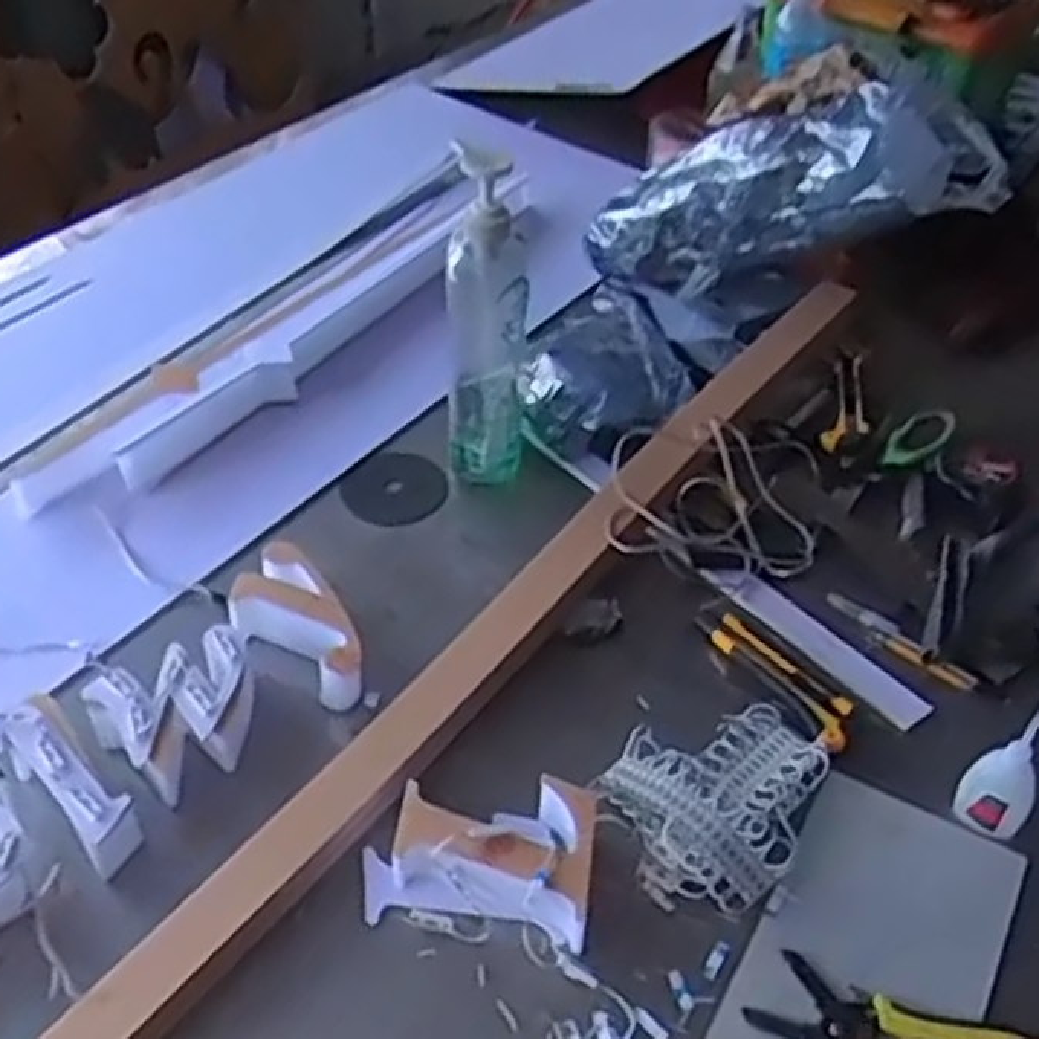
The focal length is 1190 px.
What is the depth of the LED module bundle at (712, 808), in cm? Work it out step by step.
Endpoints: (595, 780), (825, 778)
Actual size ≈ 15.7 cm
Size in the image = √((825 - 595)² + (780 - 778)²) = 230 px
Depth = focal length · actual size / size in the image = 1190 · 15.7 / 230 = 81.2 cm
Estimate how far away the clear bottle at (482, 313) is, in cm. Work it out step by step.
Endpoints: (486, 151), (486, 484)
Actual size ≈ 27.0 cm
Size in the image = 484 - 151 = 333 px
Depth = focal length · actual size / size in the image = 1190 · 27.0 / 333 = 96.5 cm
